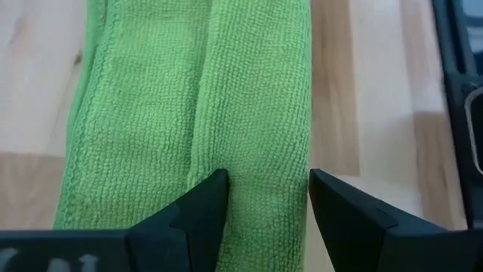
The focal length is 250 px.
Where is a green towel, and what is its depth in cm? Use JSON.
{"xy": [192, 104], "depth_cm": 11.2}
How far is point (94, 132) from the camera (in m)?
0.10
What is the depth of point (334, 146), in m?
0.12
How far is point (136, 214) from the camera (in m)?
0.10
